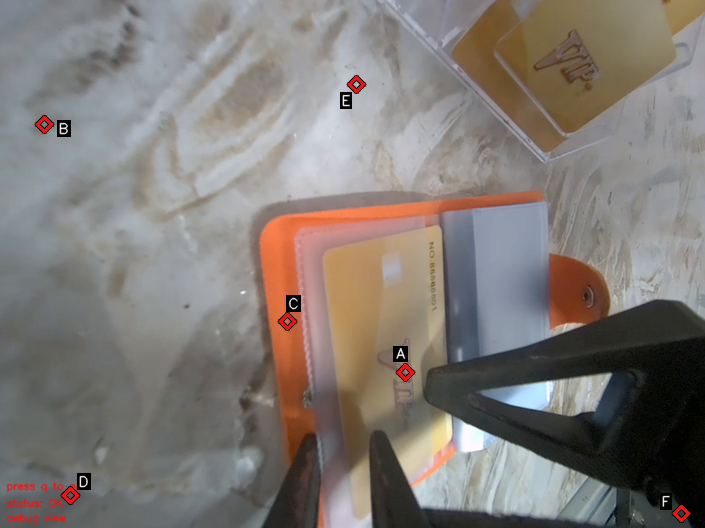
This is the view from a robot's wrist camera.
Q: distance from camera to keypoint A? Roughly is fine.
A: 11cm.
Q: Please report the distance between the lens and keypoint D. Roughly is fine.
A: 6cm.
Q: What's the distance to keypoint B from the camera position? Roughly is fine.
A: 6cm.
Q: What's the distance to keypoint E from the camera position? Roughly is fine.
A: 10cm.
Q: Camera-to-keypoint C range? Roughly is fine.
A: 9cm.
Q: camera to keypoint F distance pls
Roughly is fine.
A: 9cm.
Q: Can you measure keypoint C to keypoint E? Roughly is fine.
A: 8cm.
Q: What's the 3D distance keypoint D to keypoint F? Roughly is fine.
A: 16cm.
